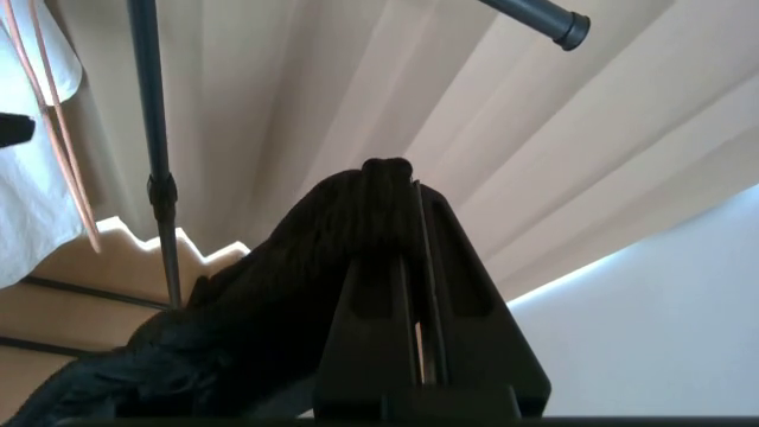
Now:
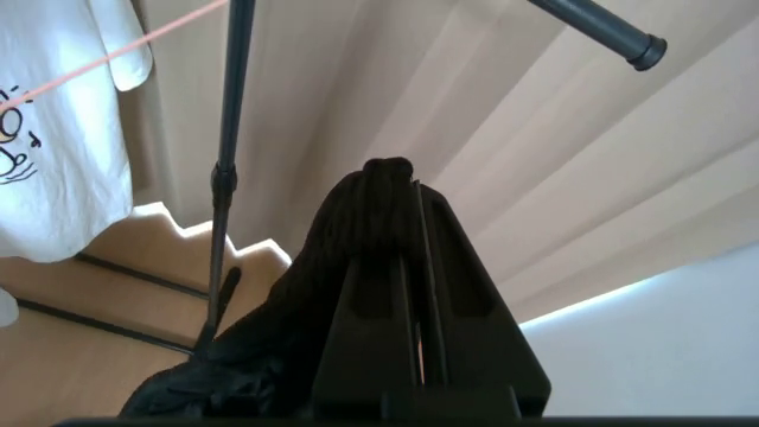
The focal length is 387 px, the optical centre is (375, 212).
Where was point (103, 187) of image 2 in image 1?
[45, 208]
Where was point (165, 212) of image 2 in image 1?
[122, 227]
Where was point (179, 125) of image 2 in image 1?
[123, 135]
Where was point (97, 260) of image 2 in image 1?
[51, 282]
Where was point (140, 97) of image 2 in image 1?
[76, 110]
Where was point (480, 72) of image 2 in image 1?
[426, 60]
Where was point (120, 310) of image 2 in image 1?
[82, 332]
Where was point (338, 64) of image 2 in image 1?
[281, 61]
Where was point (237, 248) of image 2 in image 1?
[204, 255]
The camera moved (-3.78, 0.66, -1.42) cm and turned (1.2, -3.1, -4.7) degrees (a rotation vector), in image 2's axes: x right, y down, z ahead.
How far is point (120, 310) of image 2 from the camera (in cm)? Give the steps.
Match in image 1: (82, 332)
Lens distortion: small
Corrected for the turn = (82, 332) rotated by (-1.2, 3.1, 4.7) degrees = (103, 313)
Disparity in x = 103 - 120 = -17 px
Pixels from centre = 103 - 375 = -272 px
Depth = (focal length · move right - pixels from centre · move ahead) / disparity = (387 · (-3.78) - (-272) · (-1.42)) / (-17) = (-1462.86 - 386.24) / (-17) = -1849.1 / (-17) = 108.8 cm
